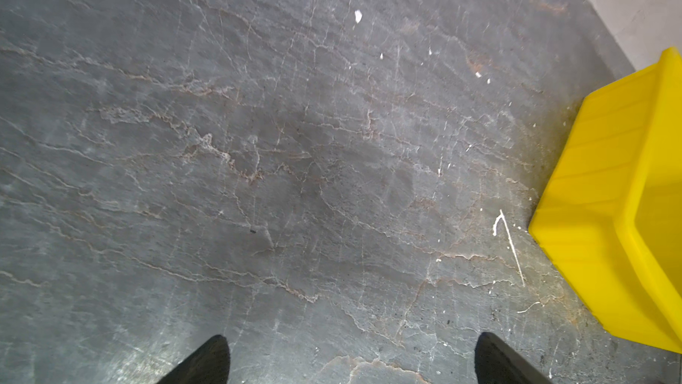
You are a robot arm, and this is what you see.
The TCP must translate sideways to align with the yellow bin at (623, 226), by 0.203 metres to the right.
